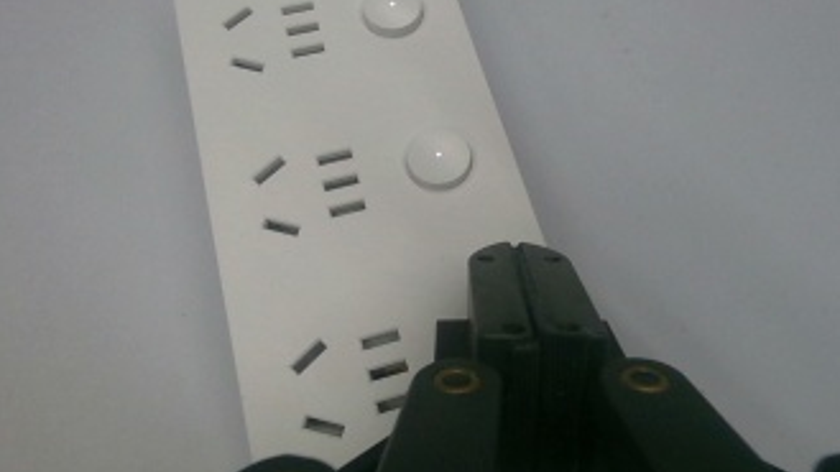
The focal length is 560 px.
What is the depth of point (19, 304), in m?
0.138
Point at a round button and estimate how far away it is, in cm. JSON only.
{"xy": [440, 156], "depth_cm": 12.1}
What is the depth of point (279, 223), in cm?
11.6
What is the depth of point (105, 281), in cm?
14.1
